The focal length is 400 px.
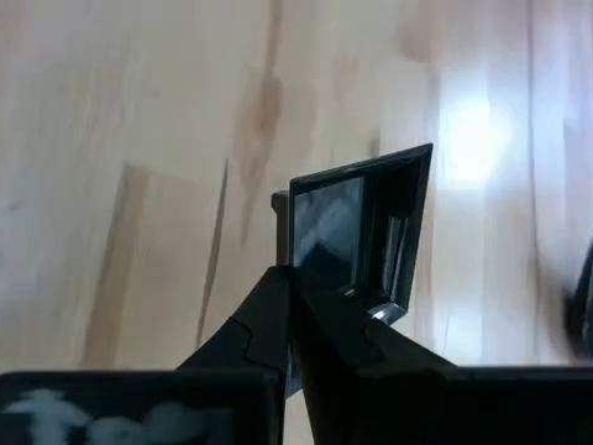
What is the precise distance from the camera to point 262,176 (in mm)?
189

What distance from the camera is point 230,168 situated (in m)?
0.181

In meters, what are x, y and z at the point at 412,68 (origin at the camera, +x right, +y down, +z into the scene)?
(0.069, -0.093, 0.250)

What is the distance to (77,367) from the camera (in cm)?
14.0

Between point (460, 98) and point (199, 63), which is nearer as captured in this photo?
point (199, 63)

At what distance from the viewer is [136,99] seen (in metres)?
0.163

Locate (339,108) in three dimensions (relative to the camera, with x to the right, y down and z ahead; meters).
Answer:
(0.022, -0.061, 0.217)

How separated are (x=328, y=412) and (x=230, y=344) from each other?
0.024 meters

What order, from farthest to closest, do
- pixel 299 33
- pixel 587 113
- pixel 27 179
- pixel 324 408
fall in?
pixel 587 113 → pixel 299 33 → pixel 27 179 → pixel 324 408

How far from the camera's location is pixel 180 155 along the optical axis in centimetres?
17.0

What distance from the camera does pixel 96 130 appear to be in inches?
6.04

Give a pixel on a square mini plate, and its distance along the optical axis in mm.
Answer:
(360, 235), 117 mm

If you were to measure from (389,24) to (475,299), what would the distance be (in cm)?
17.2

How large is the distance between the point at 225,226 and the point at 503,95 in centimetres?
22.8

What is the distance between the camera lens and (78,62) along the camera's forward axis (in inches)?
6.01

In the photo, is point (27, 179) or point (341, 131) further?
point (341, 131)

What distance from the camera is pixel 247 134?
187 mm

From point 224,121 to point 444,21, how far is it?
7.02 inches
